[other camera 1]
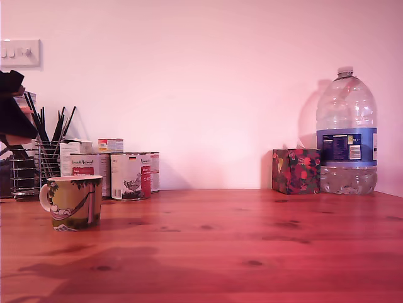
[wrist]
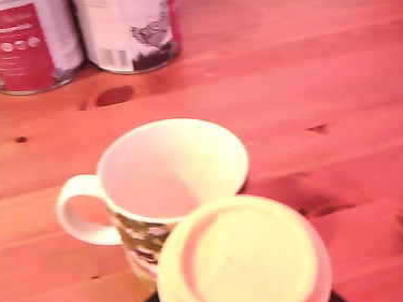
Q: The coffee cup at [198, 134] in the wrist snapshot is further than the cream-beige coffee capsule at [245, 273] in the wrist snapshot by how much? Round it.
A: around 17 cm
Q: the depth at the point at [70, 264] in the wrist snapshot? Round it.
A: around 32 cm
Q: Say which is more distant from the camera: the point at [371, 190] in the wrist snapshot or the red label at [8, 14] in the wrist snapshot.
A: the red label at [8, 14] in the wrist snapshot
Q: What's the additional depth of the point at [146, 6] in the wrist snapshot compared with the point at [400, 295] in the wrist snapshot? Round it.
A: around 17 cm
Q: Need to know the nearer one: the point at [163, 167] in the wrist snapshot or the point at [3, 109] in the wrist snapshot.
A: the point at [163, 167] in the wrist snapshot
